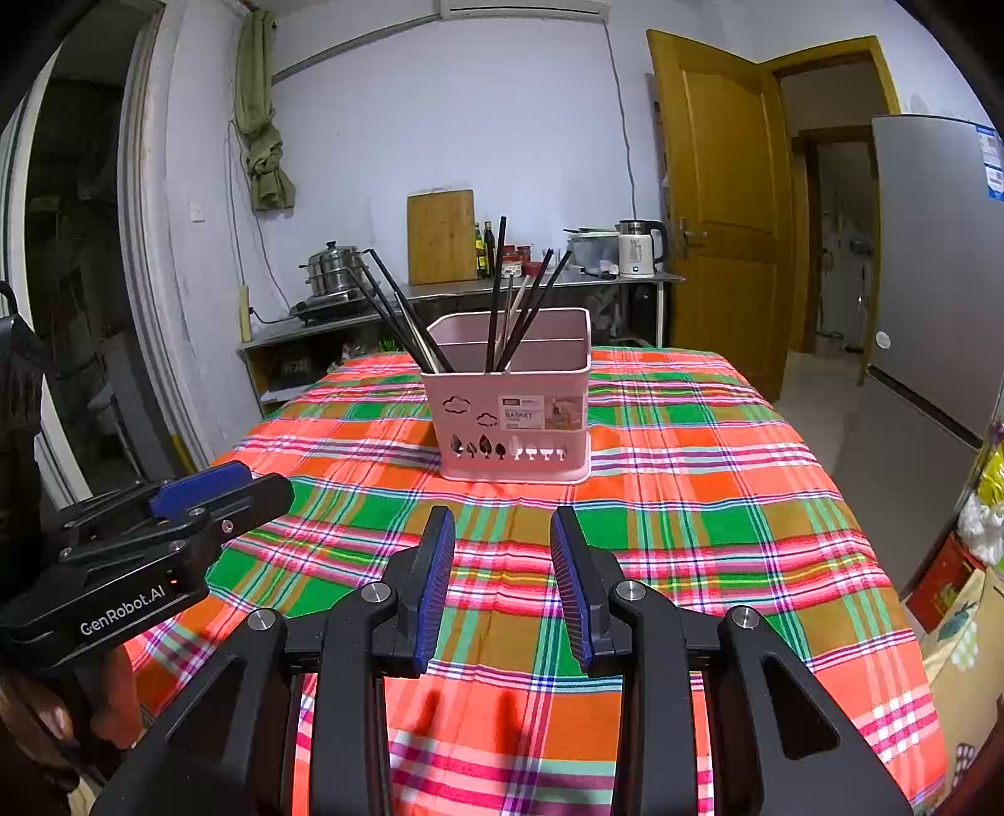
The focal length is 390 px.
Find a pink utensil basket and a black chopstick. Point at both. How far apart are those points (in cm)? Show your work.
Pink utensil basket: at (514, 423), depth ≈ 33.8 cm
Black chopstick: at (510, 346), depth ≈ 30.4 cm
Gap across the image ≈ 6.1 cm
Depth gap = 33.8 − 30.4 = 3.4 cm
Total distance = √(gap across the image² + depth gap²) = √(6.1² + 3.4²) = 7.0 cm
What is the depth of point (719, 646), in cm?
6.1
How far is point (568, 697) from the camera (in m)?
0.17
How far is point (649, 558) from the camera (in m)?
0.26
